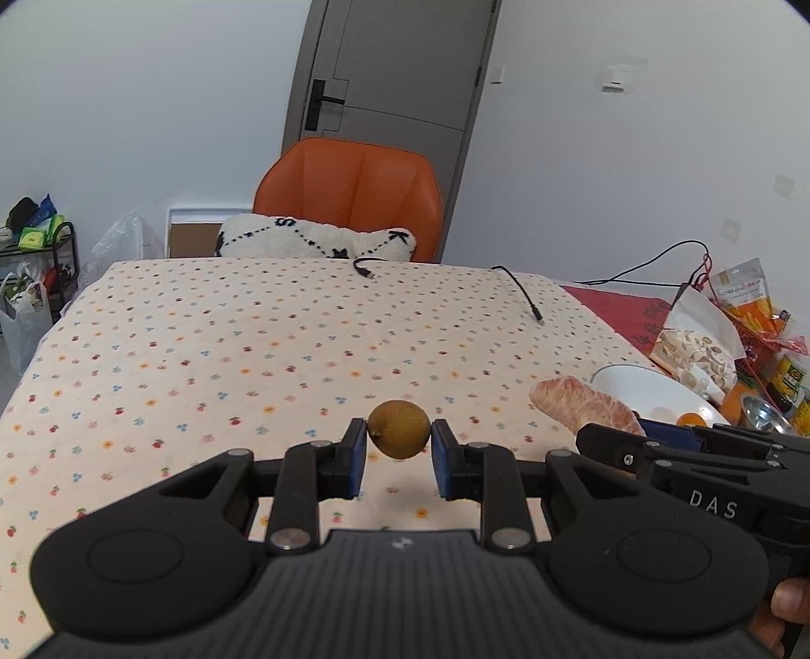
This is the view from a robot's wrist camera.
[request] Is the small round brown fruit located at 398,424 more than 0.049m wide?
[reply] No
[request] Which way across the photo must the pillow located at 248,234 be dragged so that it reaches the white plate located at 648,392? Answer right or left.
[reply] Right
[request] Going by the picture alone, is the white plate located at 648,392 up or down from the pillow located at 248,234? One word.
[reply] Down
